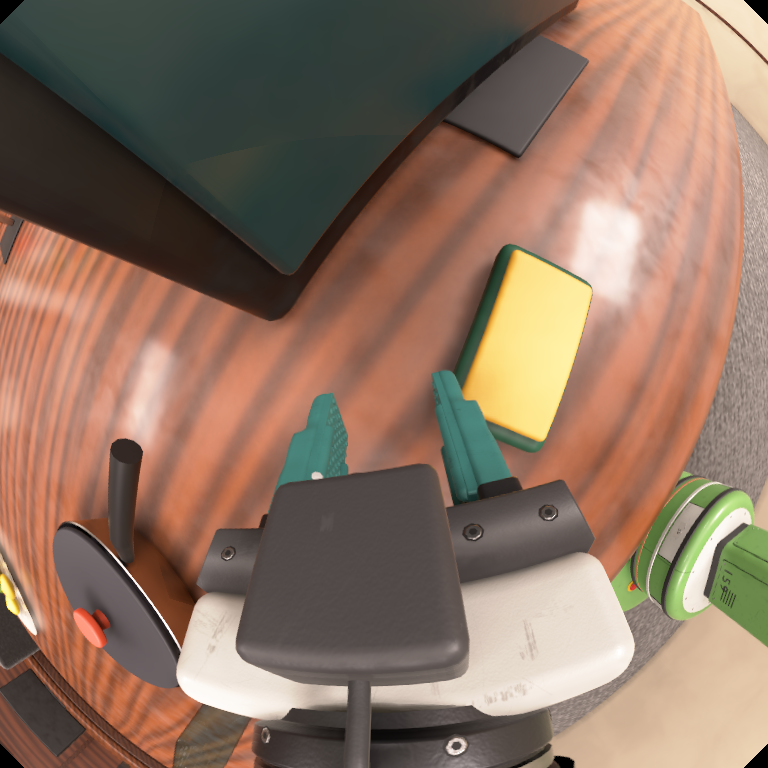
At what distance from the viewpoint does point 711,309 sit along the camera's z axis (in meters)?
0.178

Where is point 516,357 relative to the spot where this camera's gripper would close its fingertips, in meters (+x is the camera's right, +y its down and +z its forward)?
(0.072, -0.026, 0.007)

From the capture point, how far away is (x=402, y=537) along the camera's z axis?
42 millimetres

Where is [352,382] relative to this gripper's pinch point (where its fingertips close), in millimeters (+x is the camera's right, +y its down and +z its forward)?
(-22, -12, 49)

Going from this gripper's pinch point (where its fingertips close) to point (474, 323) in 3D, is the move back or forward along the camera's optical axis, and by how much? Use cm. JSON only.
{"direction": "forward", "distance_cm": 2.3}

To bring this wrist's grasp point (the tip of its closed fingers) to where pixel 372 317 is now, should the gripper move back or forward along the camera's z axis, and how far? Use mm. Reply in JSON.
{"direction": "forward", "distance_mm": 48}

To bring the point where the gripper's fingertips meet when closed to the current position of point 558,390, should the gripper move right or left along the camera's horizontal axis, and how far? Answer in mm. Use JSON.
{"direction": "right", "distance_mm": 98}

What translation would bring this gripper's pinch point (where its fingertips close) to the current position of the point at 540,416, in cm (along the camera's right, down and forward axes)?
(8.7, 0.7, 0.5)

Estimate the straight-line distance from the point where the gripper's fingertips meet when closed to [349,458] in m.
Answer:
0.068

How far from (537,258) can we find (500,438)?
0.114 metres

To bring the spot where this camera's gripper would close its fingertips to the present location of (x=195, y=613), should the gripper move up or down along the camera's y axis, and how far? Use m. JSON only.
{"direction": "down", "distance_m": 0.042}

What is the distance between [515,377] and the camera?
0.165 m

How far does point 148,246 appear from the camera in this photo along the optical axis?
7.6 centimetres

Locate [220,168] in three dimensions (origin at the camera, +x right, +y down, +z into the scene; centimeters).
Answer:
(-4.9, -6.5, 7.1)

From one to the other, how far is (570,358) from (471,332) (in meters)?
0.062

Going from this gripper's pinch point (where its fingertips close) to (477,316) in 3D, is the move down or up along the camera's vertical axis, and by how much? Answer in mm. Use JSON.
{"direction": "up", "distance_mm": 51}

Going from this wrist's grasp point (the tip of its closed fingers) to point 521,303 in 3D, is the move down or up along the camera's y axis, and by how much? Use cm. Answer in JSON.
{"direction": "up", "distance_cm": 5.7}

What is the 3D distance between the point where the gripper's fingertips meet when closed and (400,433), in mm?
52

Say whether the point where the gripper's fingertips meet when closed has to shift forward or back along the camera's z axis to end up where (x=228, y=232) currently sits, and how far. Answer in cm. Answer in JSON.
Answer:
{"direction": "back", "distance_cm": 5.2}

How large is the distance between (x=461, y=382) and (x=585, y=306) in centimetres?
9.1
